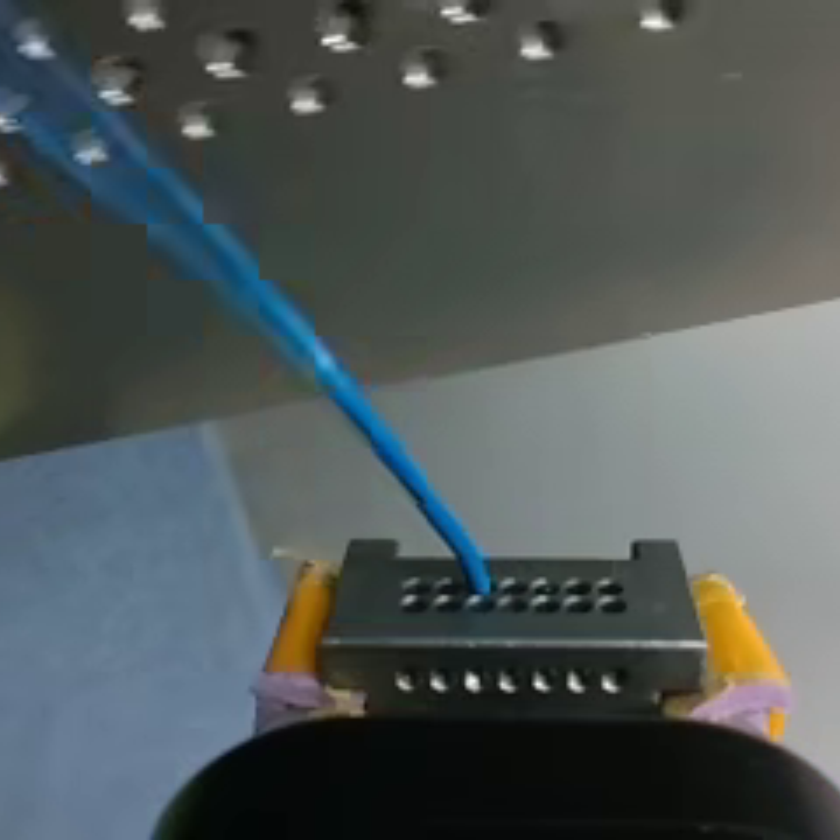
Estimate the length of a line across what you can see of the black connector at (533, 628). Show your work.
True size: about 4.5 cm
Endpoints: (323, 628), (701, 628)
Apparent size = 701 - 323 = 378 px
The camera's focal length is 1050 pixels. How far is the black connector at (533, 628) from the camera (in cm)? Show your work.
Distance = focal length * true size / apparent size = 1050 * 4.5 / 378 = 12.5 cm
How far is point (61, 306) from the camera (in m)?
0.213
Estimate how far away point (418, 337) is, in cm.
22.0
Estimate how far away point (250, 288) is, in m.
0.210
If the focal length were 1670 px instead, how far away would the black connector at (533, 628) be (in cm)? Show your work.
Distance = focal length * true size / apparent size = 1670 * 4.5 / 378 = 19.9 cm
